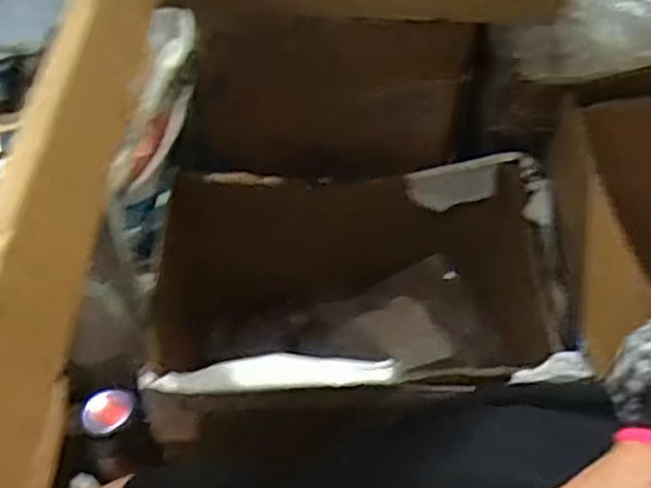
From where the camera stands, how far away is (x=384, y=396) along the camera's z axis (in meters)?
0.67

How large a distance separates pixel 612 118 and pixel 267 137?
0.39 metres

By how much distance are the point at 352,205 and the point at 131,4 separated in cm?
52.4

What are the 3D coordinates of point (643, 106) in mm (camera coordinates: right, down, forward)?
(335, -145, 747)

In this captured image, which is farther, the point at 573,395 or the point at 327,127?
the point at 327,127

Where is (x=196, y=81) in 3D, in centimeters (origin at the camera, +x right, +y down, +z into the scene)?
(-14.3, -18.1, 80.6)

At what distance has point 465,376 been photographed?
26.55 inches

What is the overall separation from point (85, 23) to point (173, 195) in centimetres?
55.1

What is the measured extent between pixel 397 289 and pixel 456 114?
8.61 inches

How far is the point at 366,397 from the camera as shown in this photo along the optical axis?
2.197 ft

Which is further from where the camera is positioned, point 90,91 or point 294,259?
point 294,259

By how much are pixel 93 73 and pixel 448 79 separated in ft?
1.73

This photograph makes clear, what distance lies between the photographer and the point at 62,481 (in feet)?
2.83

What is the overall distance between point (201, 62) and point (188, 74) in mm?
22

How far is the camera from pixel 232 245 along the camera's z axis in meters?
0.90

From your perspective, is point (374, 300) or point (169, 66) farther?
point (374, 300)

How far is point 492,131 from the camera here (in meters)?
0.83

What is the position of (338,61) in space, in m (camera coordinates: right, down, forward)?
(0.015, -0.200, 0.788)

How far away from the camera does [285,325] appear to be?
3.345 feet

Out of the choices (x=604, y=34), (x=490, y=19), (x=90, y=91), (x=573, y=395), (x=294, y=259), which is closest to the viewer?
(x=90, y=91)

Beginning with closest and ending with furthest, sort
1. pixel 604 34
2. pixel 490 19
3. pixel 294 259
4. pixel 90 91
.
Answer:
pixel 90 91
pixel 490 19
pixel 604 34
pixel 294 259

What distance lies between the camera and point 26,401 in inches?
8.96

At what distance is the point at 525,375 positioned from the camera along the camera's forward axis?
2.169ft
